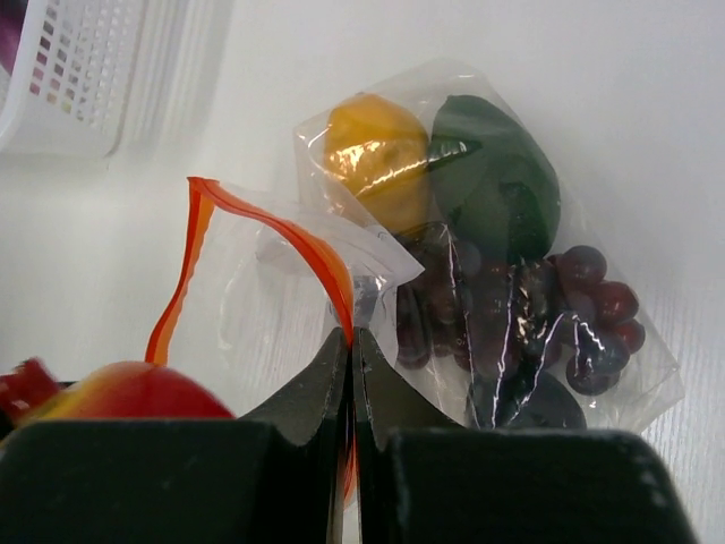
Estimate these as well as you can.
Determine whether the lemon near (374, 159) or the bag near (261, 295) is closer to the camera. From the camera's viewpoint, the closer of the lemon near (374, 159) and the bag near (261, 295) is the lemon.
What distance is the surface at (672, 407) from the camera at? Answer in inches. The z-distance from the camera to the surface at (672, 407) is 8.9 inches.
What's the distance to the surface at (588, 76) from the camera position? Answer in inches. The camera is separated from the surface at (588, 76) by 10.1 inches.
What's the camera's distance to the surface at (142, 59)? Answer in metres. The z-distance from the camera to the surface at (142, 59) is 0.383 metres.
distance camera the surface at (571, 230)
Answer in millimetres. The distance between the lens and the surface at (571, 230) is 252 millimetres.
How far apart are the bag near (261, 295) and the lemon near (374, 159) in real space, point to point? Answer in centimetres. distance from the bag near (261, 295) to the lemon near (374, 159) is roughly 14.0 centimetres
